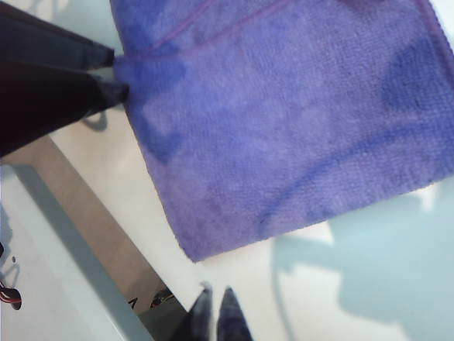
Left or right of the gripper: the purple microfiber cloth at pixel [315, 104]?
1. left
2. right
2

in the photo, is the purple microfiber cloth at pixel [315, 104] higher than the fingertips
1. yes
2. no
1

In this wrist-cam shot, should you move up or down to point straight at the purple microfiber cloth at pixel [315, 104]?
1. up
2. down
1

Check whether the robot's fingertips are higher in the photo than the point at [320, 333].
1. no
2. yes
2

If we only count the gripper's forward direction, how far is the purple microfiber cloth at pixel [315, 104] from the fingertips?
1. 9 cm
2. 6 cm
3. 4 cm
1

